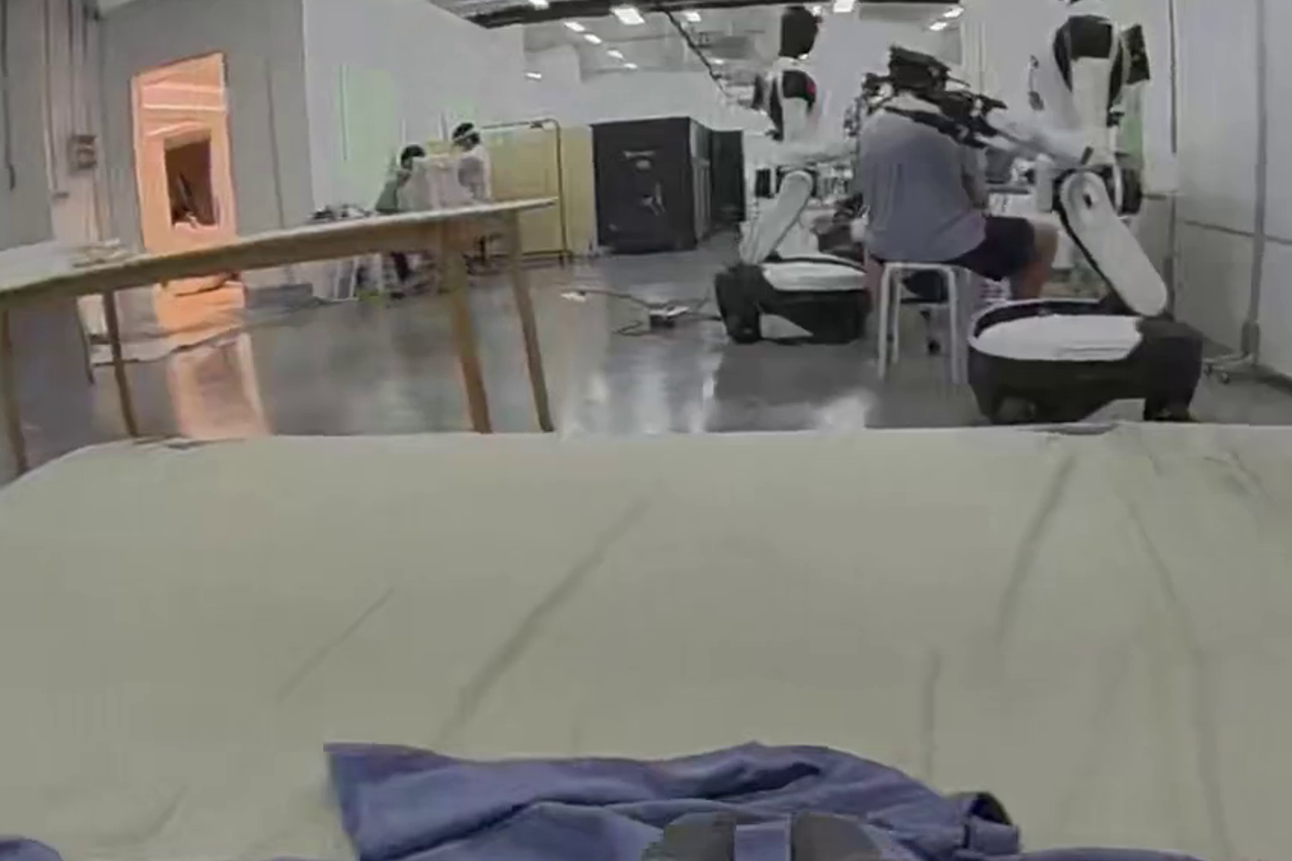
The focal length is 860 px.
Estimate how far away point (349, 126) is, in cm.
662.0
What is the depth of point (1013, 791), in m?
0.419
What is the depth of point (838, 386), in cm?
315.0
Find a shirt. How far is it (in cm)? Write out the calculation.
Position in the image: (917, 181)
Opposite edges: (861, 185), (978, 185)
Apparent size = 978 − 861 = 117 px
True size ≈ 41.5 cm
Depth = focal length × true size ÷ apparent size = 860 × 41.5 ÷ 117 = 305.0 cm
